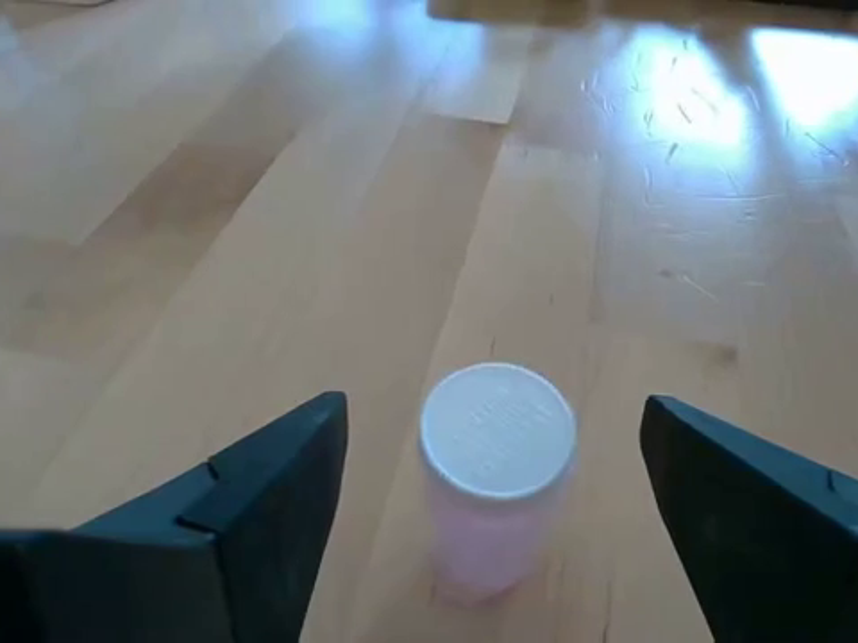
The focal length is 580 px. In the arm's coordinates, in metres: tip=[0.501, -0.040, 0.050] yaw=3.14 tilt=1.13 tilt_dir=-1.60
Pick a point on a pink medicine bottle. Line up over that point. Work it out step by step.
Pink medicine bottle: pixel (492, 483)
Where the gripper would land: (496, 427)
Offset right in the image ≈ -0.003 m
Offset up in the image ≈ -0.017 m
Image right, in the arm's axes = (cos(yaw), sin(yaw)) = (cos(3.14), sin(3.14)) = (-1.000, 0.002)
Image up, in the arm's axes = (-sin(yaw), cos(yaw)) = (-0.002, -1.000)
Move = offset right · image right + offset up · image up = -0.003 · (-1.000, 0.002) + (-0.017) · (-0.002, -1.000) = (0.003, 0.017) m
New position = tip + move = (0.501, -0.040) + (0.003, 0.017) = (0.504, -0.023) m
Distance to move = √(0.003² + 0.017²) = 0.017 m
Lined up already (within 0.02 m)? 0.017 < 0.02, so yes
